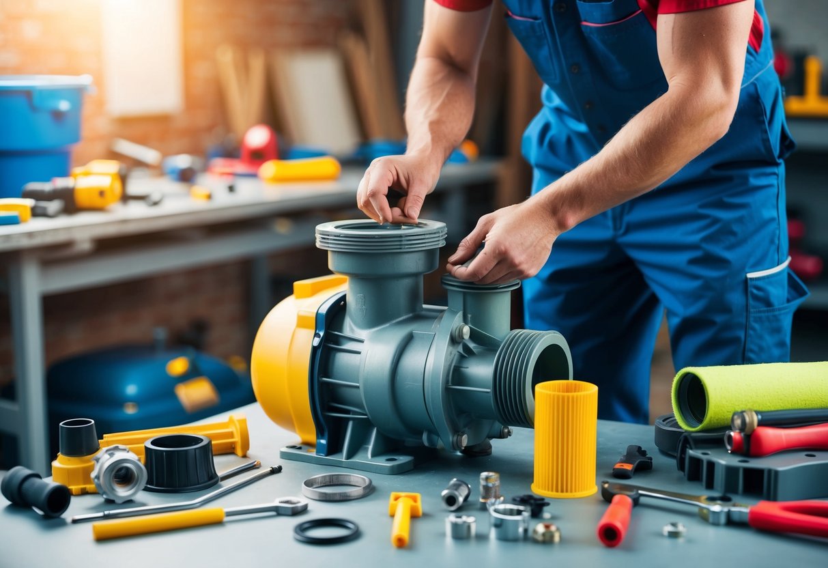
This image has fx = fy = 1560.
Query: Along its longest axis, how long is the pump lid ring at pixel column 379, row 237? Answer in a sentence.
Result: The estimated length of the pump lid ring at pixel column 379, row 237 is 16 cm.
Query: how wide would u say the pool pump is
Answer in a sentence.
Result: The pool pump has a width of 41 cm.
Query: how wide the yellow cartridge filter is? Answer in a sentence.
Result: A grasp on the yellow cartridge filter requires a jaw opening of about 7 cm.
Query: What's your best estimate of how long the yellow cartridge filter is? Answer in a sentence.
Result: Along its longest axis, the yellow cartridge filter measures 14 cm.
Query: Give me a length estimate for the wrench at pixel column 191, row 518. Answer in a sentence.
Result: The longest visible dimension of the wrench at pixel column 191, row 518 is 25 cm.
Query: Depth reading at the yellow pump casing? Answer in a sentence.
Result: The range from the camera to the yellow pump casing is 202 cm.
